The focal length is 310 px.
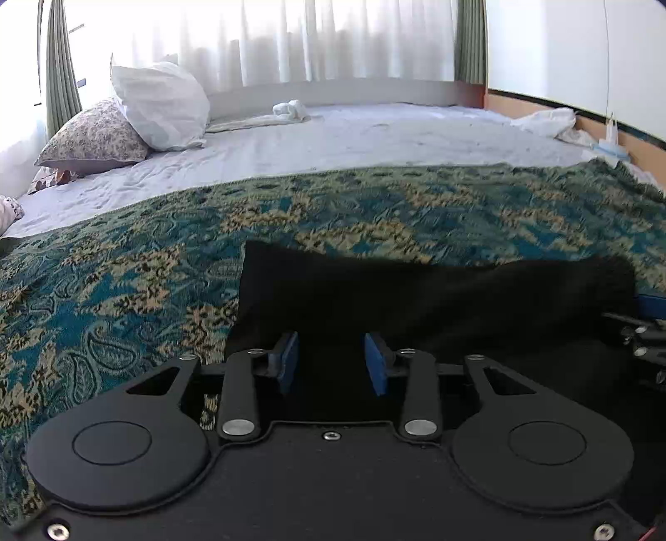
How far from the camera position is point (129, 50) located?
39.92 inches

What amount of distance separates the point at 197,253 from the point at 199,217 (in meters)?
0.091

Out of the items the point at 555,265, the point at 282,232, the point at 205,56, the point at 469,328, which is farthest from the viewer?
the point at 205,56

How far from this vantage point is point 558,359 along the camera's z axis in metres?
0.138

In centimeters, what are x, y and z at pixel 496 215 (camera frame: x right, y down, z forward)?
(19.9, -5.5, 33.5)

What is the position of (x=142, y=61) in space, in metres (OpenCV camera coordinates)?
(-0.925, -0.976, 1.072)

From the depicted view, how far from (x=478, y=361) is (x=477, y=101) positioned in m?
1.793

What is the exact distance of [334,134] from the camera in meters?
0.761

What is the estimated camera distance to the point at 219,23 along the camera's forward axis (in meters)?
1.080

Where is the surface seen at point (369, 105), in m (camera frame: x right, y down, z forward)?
(0.175, -0.717, 1.308)

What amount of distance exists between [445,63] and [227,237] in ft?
5.458

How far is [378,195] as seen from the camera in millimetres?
386

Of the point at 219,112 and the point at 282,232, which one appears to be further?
the point at 219,112

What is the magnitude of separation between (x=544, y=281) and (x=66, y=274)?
0.463m

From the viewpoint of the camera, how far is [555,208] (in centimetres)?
35.3

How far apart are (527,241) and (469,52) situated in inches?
63.41

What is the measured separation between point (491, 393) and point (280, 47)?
5.161ft

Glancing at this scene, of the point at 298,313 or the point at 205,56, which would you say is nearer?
the point at 298,313

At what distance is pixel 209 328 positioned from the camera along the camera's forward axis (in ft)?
0.658

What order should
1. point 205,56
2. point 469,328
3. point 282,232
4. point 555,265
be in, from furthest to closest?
point 205,56, point 282,232, point 555,265, point 469,328

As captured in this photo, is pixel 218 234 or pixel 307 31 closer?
pixel 218 234

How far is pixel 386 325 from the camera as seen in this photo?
16.4cm

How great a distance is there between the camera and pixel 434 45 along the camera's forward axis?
1315mm
